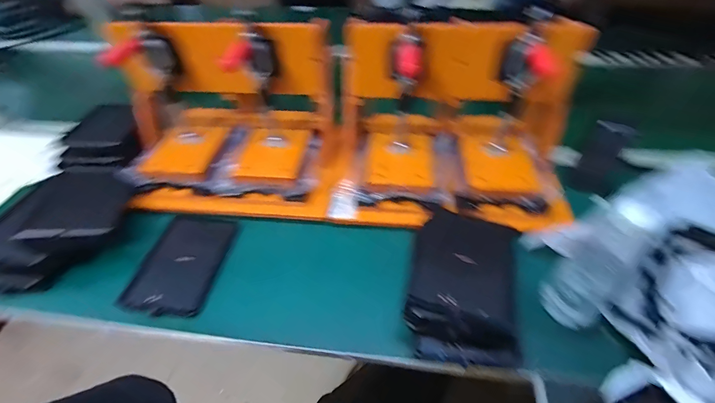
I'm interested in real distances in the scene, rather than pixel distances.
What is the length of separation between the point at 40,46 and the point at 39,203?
1013mm

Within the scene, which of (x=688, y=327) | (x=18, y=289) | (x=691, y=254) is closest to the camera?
(x=688, y=327)

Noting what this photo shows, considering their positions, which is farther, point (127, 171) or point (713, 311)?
point (127, 171)

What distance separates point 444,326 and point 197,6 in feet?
5.681

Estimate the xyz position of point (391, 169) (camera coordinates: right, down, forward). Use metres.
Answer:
(0.055, -0.052, 0.552)

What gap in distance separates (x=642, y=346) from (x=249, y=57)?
0.622 m

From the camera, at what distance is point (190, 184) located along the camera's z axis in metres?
0.597

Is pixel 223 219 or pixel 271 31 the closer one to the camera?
pixel 271 31

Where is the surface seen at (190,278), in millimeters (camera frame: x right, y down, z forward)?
(-246, 113, 506)

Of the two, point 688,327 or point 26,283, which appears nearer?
point 688,327

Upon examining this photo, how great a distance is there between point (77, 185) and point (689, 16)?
1.582 m

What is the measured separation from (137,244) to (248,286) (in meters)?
0.199

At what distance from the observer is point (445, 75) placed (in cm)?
52.2

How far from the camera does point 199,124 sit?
2.178 feet

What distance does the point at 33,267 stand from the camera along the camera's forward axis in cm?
48.2

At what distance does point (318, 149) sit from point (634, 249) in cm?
49.6

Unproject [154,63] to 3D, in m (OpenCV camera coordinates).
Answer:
(-0.314, -0.213, 0.532)

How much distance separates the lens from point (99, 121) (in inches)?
25.56

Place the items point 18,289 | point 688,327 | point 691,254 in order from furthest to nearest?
1. point 18,289
2. point 691,254
3. point 688,327

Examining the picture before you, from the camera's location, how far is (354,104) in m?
0.580

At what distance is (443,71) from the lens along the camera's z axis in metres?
0.519

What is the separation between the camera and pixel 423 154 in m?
0.554

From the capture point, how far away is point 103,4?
4.301ft
